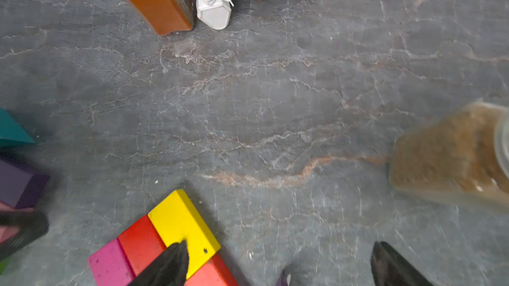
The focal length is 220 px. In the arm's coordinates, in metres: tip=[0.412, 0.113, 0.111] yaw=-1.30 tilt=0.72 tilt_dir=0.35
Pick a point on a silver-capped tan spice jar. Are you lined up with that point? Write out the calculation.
Silver-capped tan spice jar: at (454, 164)
Going straight down, the gripper lands at: (288, 221)
Gap right in the picture ≈ 0.091 m
Gap up in the picture ≈ 0.038 m
Picture right, in the arm's axes = (cos(yaw), sin(yaw)) = (cos(-1.30), sin(-1.30)) = (0.267, -0.964)
Picture up, in the arm's axes = (-sin(yaw), cos(yaw)) = (0.964, 0.267)
Move = gap right * picture right + gap up * picture up = 0.091 * (0.267, -0.964) + 0.038 * (0.964, 0.267) = (0.061, -0.078) m
Target = tip + move = (0.412, 0.113) + (0.061, -0.078) = (0.473, 0.035) m
Distance to move = sqrt(0.061^2 + (-0.078)^2) = 0.099 m
Lined up (within 0.02 m)? 0.099 >= 0.02, so no
